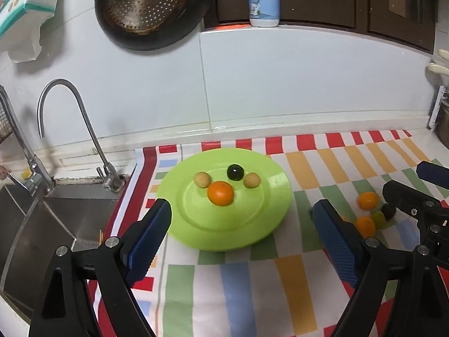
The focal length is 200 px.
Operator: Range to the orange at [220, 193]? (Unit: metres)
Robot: 0.289 metres.
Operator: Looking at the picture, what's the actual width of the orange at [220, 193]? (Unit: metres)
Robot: 0.040 metres.
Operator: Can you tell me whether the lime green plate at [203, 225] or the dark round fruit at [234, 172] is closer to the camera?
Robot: The lime green plate.
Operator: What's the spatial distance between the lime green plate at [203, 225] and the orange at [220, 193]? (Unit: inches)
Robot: 2.1 inches.
